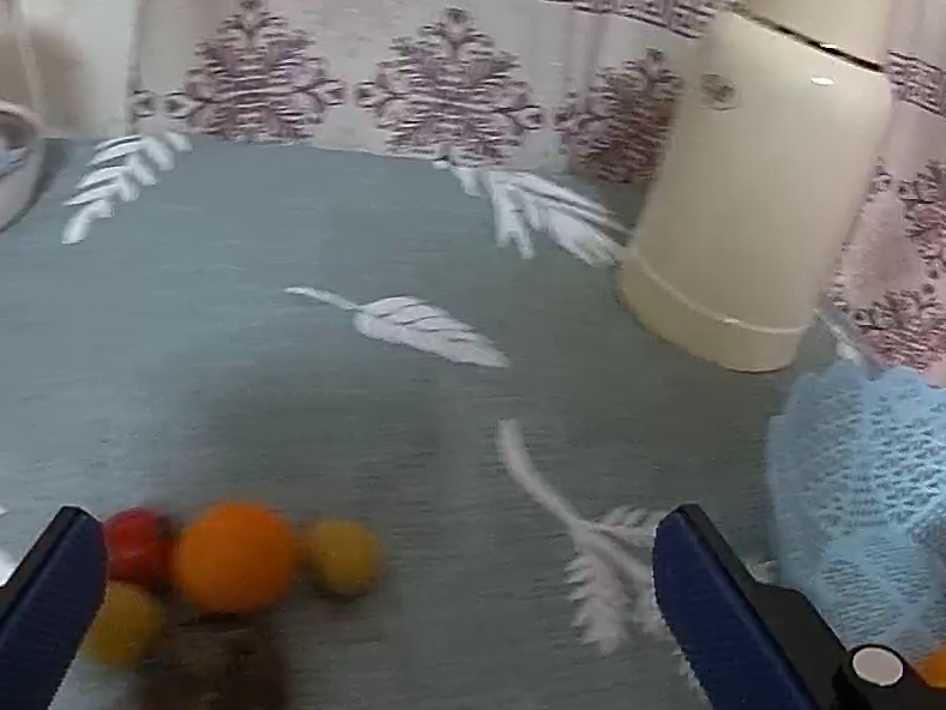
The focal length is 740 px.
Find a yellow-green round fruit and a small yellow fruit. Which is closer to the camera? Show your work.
Yellow-green round fruit: pixel (344, 555), depth ~ 22.6 cm
Small yellow fruit: pixel (125, 631), depth ~ 19.0 cm
Depths: 19.0 < 22.6
Closer: small yellow fruit
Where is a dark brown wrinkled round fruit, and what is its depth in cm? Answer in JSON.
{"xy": [217, 674], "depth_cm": 17.8}
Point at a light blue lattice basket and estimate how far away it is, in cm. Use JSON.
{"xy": [884, 469], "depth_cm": 28.8}
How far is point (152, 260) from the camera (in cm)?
37.7
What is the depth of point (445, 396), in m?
0.319
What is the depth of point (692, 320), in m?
0.380
